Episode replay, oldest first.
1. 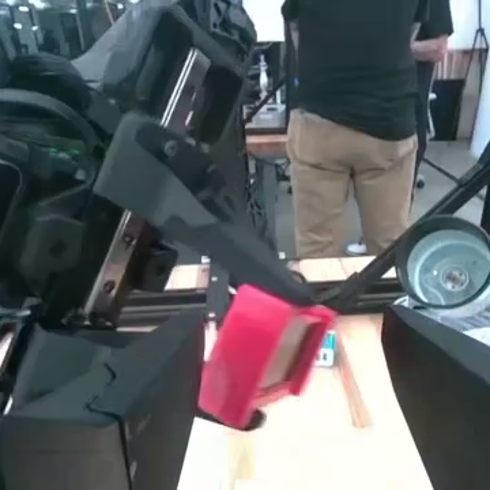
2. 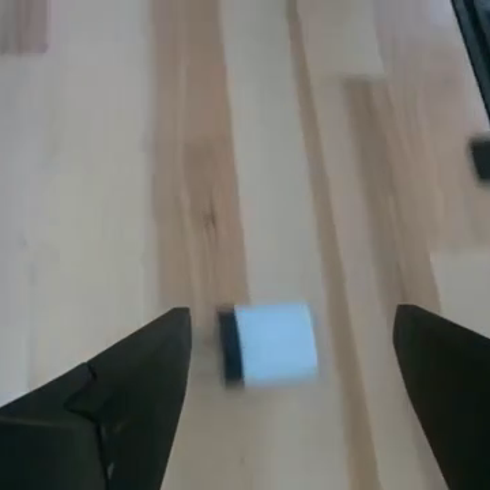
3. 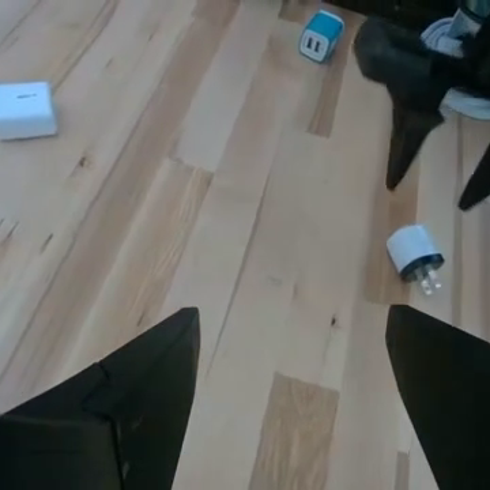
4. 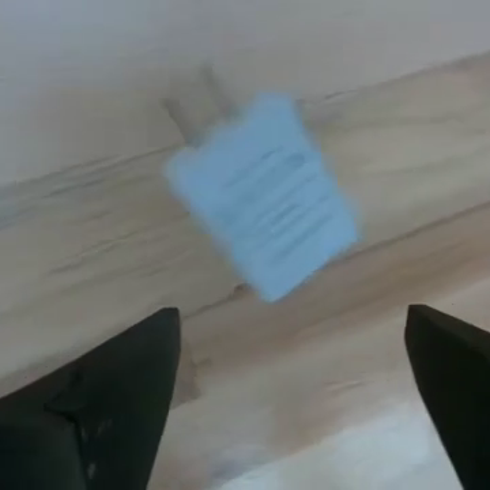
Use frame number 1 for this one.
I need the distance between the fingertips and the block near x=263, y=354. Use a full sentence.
The gap between the jaw tips and the block near x=263, y=354 is about 0.4 inches.
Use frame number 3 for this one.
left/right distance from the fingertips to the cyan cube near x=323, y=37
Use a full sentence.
Lining my fingers up with the cyan cube near x=323, y=37 takes a sideways move of 2.1 inches to the right.
